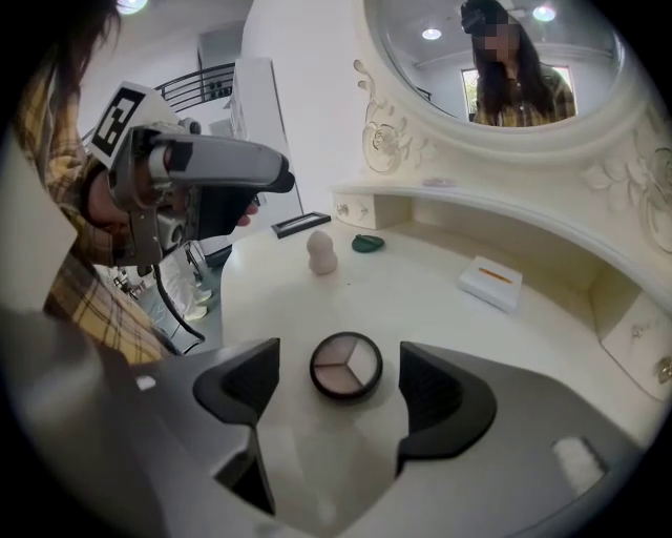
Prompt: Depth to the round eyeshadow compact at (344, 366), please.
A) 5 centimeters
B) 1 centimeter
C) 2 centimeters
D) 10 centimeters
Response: D

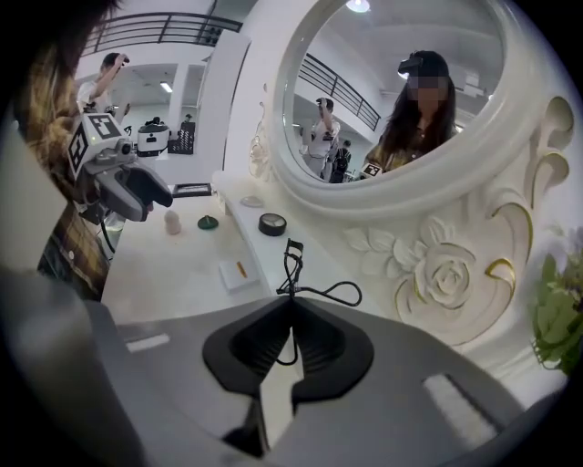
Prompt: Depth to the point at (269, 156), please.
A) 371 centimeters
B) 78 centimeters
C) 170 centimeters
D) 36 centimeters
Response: D

